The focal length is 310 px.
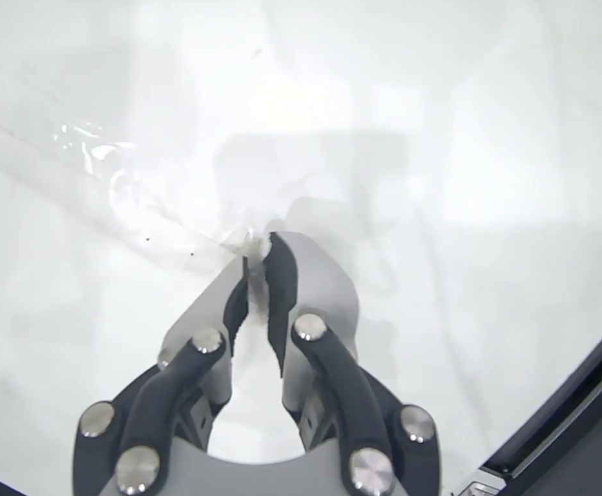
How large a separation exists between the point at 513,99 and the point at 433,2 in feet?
0.122

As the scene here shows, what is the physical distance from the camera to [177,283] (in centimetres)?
13.1

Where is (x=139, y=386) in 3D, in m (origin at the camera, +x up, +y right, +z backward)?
(-0.036, -0.043, -0.074)

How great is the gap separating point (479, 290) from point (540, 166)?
4.6 cm

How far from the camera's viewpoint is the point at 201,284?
13.1 cm

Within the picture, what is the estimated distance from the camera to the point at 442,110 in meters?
0.101

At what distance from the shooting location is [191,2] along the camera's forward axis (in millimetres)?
96

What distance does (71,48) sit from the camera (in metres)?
0.103

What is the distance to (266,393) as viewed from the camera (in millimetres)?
148

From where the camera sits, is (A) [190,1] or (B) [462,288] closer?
(A) [190,1]

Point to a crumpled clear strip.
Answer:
[121, 188]

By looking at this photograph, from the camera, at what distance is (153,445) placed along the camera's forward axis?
56 mm

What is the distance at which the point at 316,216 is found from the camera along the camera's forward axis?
0.116 metres

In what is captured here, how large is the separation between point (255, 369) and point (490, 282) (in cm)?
10.6

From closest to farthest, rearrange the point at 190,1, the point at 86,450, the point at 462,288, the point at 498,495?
the point at 86,450 < the point at 190,1 < the point at 462,288 < the point at 498,495

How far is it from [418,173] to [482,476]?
104.9 centimetres

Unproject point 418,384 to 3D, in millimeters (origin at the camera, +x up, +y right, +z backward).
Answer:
(-60, 51, -137)

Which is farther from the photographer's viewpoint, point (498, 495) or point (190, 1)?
point (498, 495)
